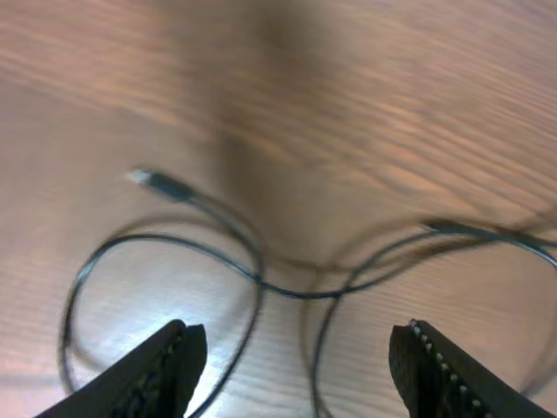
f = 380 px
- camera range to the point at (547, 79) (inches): 13.0
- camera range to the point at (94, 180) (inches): 10.6
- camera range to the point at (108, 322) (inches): 10.4
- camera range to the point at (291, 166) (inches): 11.4
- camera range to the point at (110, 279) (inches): 10.5
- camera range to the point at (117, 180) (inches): 10.7
